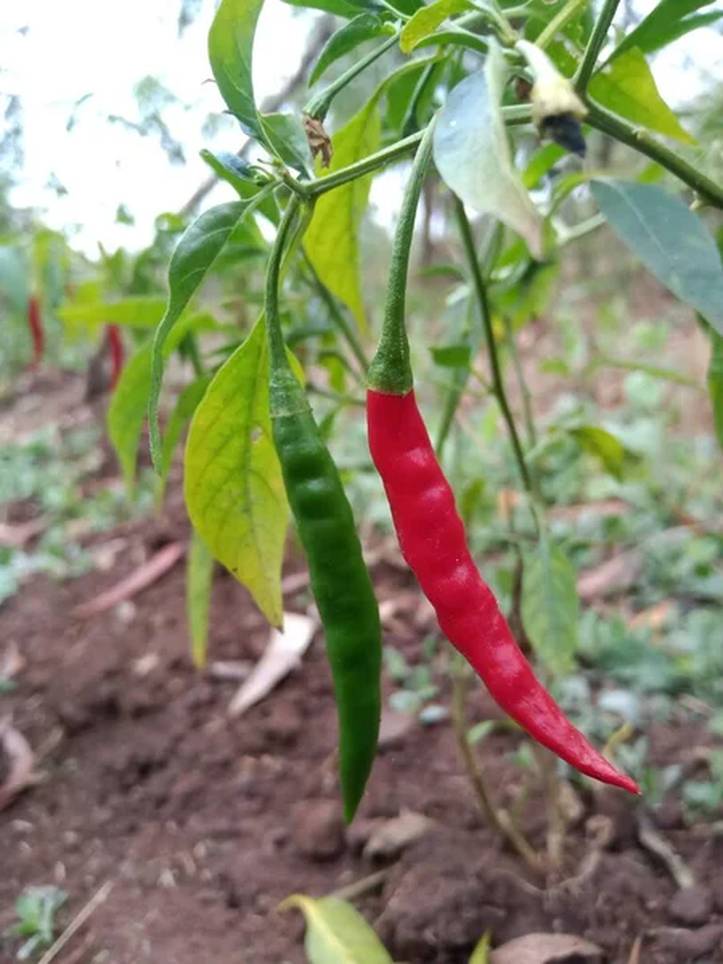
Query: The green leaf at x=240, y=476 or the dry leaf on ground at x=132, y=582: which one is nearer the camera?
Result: The green leaf
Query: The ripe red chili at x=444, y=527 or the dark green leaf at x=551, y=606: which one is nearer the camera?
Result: The ripe red chili
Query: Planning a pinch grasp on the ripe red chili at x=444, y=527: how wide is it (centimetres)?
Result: 1.3 cm
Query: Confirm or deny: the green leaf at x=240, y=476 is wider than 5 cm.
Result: No
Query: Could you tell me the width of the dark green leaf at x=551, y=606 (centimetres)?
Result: 1.5 cm
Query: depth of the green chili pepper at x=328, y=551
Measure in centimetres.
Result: 26.3 cm
